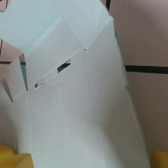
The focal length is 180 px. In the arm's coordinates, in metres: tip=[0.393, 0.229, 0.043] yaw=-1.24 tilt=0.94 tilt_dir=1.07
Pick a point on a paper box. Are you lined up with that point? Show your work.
Paper box: pixel (78, 121)
Where the gripper would land if it went straight down: (115, 155)
Error right in the picture ≈ -0.036 m
Error up in the picture ≈ 0.023 m
Picture right, in the arm's axes = (cos(yaw), sin(yaw)) = (cos(-1.24), sin(-1.24)) = (0.325, -0.946)
Picture up, in the arm's axes = (-sin(yaw), cos(yaw)) = (0.946, 0.325)
Move = error right × picture right + error up × picture up = -0.036 × (0.325, -0.946) + 0.023 × (0.946, 0.325) = (0.010, 0.042) m
New position = tip + move = (0.393, 0.229) + (0.010, 0.042) = (0.403, 0.271) m
Length of the move = √(0.010² + 0.042²) = 0.043 m
Lined up (within 0.02 m)? 0.043 ≥ 0.02, so no
